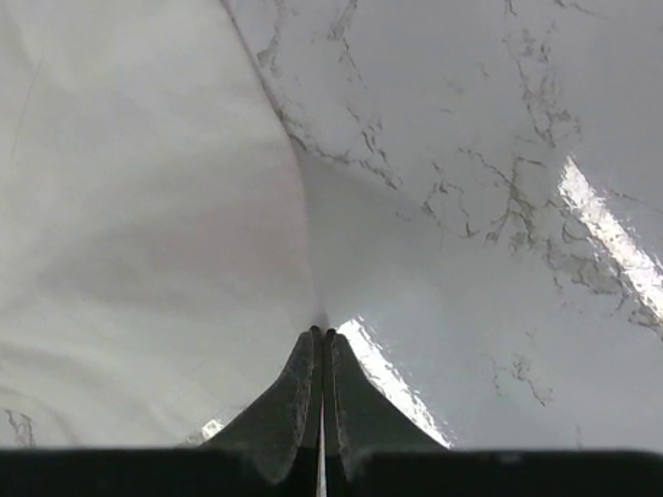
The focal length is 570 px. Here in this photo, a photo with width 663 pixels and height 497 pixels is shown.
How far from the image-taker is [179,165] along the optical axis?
214mm

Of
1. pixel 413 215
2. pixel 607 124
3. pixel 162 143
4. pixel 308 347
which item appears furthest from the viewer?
pixel 162 143

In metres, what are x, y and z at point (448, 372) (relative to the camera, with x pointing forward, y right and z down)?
(0.200, 0.042, 0.044)

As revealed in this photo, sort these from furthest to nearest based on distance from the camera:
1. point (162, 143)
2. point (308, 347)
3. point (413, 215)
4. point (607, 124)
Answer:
point (162, 143) → point (413, 215) → point (607, 124) → point (308, 347)

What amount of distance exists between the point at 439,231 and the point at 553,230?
0.120 feet

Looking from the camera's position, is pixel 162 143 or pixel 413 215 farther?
pixel 162 143

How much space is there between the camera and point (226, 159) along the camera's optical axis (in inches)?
8.23

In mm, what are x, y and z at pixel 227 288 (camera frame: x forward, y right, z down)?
(221, -41, 16)

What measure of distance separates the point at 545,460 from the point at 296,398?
0.224 ft

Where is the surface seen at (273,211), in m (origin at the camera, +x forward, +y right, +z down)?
(0.209, -0.021, -0.013)

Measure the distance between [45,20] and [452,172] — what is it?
0.541ft

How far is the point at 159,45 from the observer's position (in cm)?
20.9

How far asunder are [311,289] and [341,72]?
0.08 meters

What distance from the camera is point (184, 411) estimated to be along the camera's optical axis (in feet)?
0.78

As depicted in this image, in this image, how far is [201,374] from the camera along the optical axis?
9.13 inches

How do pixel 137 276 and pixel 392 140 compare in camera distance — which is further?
pixel 137 276

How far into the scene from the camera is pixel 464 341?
7.76 inches

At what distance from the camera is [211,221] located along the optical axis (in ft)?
0.71

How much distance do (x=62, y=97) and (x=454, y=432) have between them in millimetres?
199

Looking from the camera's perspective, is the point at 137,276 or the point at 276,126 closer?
the point at 276,126

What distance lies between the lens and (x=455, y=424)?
20.3 centimetres

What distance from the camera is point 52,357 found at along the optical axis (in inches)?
9.81
